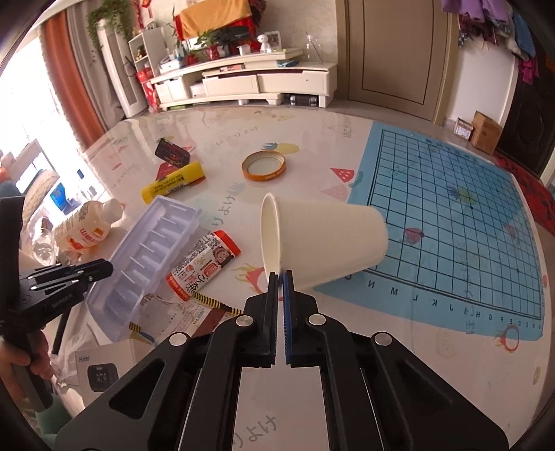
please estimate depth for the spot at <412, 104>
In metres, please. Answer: Its depth is about 1.280 metres.
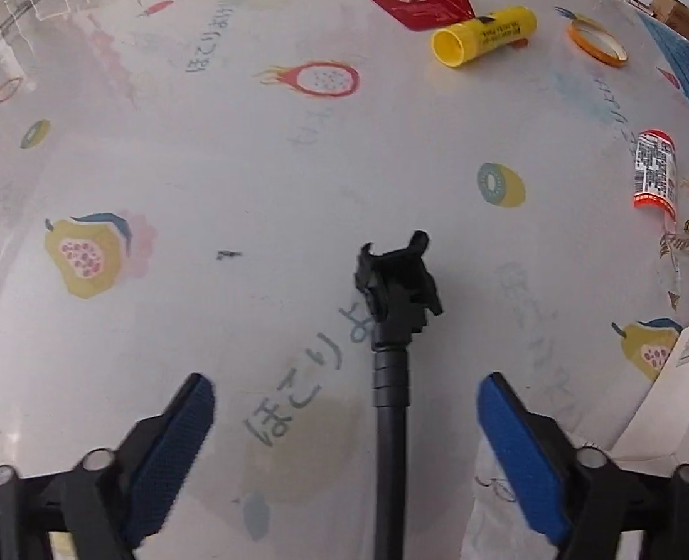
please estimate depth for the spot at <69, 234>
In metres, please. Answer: Its depth is about 0.155 metres.
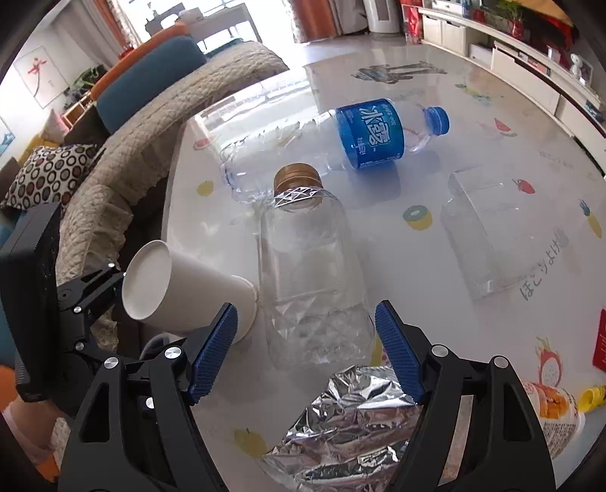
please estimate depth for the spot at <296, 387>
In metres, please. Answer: Its depth is about 0.148 metres.
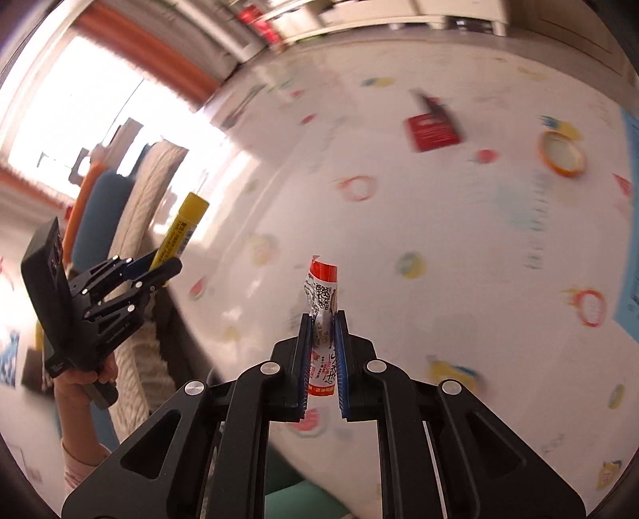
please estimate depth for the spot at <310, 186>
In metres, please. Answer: Its depth is about 0.322 metres.
